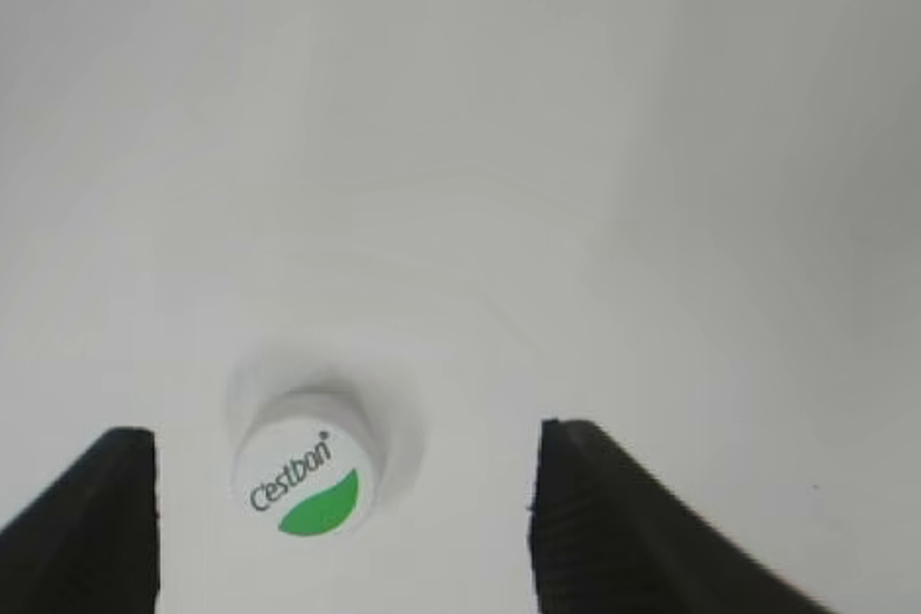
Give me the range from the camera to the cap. 20.0 centimetres.
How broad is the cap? 3.0 centimetres.
